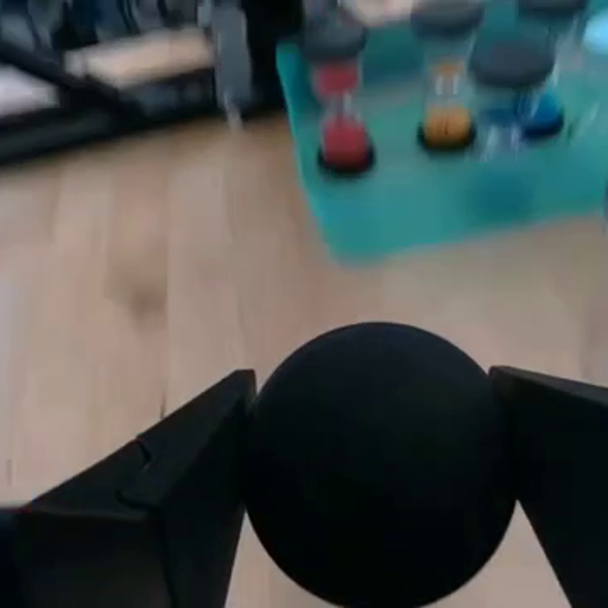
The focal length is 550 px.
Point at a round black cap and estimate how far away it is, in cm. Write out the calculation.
Position in the image: (380, 475)
Edge pixels: (246, 461), (509, 468)
Size in the image = √((509 - 246)² + (468 - 461)²) = 263 px
Real size ≈ 4.3 cm
Depth = focal length · real size / size in the image = 550 · 4.3 / 263 = 9.0 cm
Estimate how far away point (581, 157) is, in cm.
32.2
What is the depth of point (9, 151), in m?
0.488
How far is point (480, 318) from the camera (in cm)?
32.1
